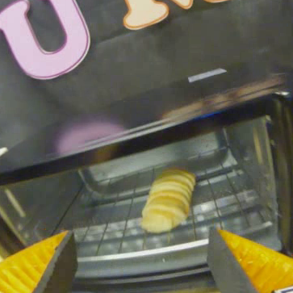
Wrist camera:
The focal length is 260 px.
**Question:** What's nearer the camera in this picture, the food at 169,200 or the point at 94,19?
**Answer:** food at 169,200

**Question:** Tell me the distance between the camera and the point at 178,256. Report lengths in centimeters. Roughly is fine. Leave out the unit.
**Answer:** 25

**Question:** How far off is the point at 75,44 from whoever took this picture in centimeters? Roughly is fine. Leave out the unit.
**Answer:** 63

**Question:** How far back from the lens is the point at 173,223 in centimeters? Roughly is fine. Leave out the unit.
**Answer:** 24

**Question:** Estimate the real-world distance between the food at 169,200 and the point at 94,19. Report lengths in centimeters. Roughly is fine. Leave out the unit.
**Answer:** 56

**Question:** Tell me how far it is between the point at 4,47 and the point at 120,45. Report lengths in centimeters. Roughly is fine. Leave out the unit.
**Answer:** 37

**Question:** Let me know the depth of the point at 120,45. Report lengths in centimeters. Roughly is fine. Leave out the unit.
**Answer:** 61

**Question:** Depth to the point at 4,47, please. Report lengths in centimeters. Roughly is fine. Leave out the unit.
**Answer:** 66

